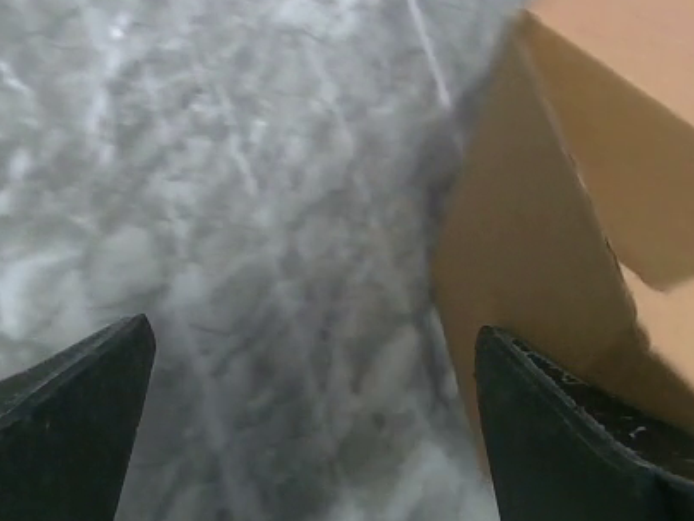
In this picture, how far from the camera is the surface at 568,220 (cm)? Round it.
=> It's about 12 cm away.
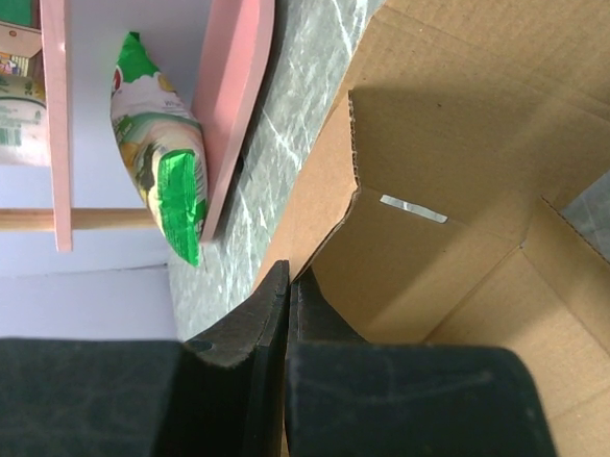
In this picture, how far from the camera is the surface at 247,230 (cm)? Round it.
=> It's about 47 cm away.
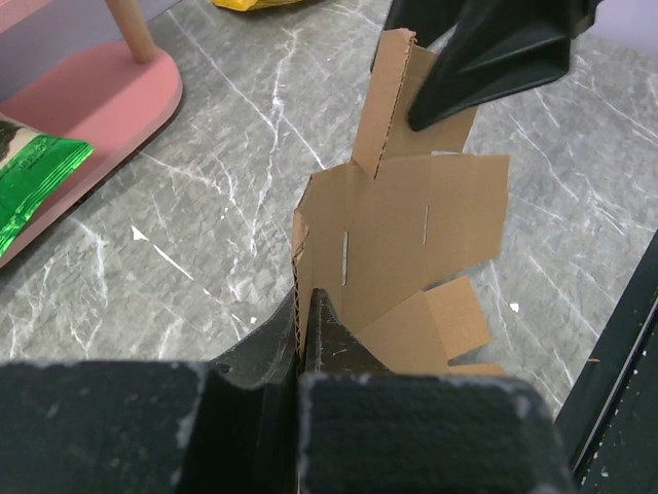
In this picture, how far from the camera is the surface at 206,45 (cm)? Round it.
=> It's about 56 cm away.
